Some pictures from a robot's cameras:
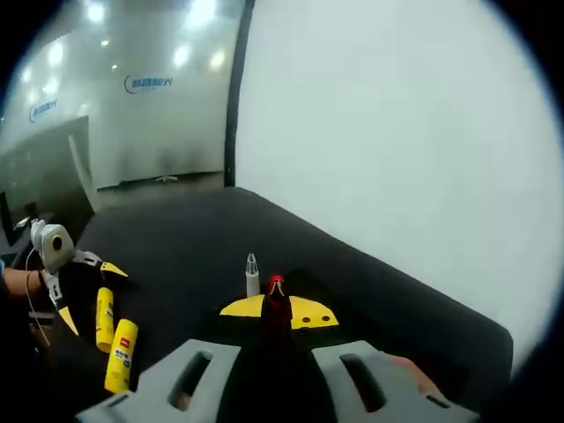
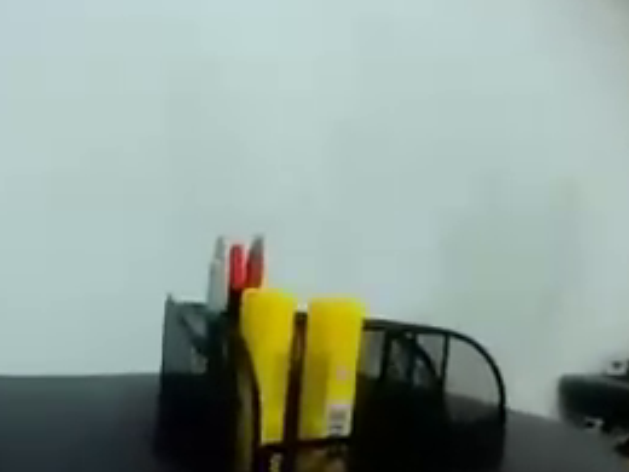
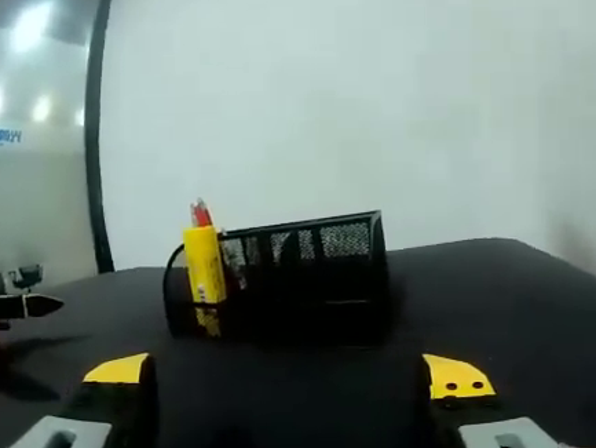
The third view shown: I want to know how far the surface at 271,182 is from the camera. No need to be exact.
68 cm.

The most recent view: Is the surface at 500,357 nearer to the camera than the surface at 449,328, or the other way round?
The surface at 500,357.

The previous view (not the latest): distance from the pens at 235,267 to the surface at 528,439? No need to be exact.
34 cm.

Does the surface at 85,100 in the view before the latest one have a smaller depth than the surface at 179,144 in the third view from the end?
Yes.

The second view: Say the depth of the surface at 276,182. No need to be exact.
72 cm.

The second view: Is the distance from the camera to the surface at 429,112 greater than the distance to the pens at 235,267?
Yes.

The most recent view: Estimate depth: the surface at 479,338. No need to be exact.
18 cm.

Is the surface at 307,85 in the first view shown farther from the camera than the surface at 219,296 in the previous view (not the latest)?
Yes.

